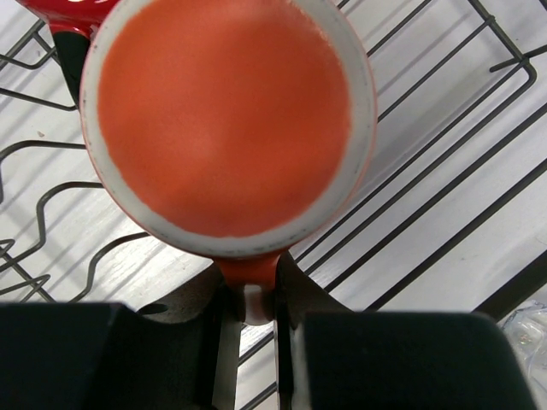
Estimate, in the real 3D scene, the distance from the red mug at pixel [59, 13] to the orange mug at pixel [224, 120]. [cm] 7.8 centimetres
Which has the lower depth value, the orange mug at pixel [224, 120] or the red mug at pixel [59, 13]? the orange mug
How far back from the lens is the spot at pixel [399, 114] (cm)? 20.8 centimetres
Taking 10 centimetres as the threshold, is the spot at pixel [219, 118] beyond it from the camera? no
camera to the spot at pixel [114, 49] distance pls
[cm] 7.2 centimetres
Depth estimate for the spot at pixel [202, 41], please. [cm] 7.0 centimetres
